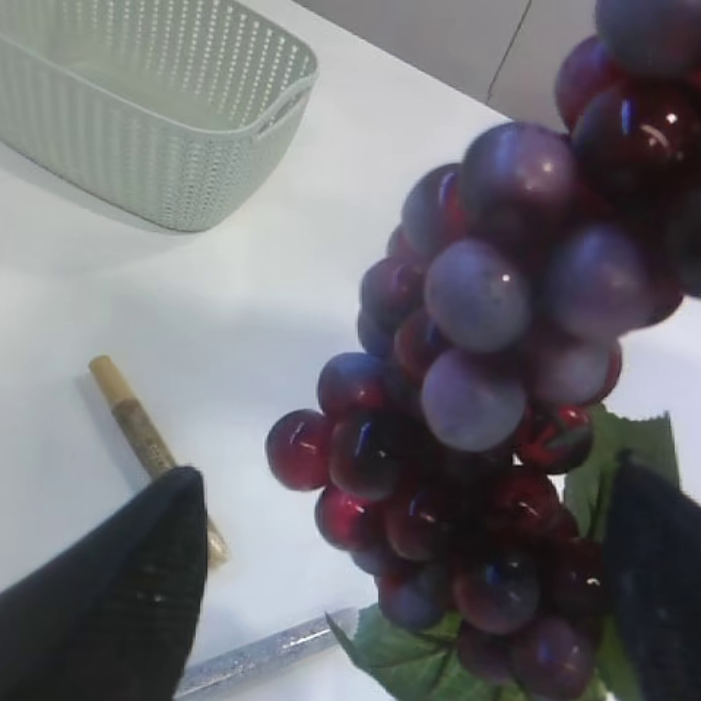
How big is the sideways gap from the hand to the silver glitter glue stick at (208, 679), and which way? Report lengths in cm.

left: 8.1 centimetres

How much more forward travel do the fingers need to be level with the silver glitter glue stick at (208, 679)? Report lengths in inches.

5.0 inches

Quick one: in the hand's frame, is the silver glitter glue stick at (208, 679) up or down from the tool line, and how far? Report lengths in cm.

down: 17.2 centimetres

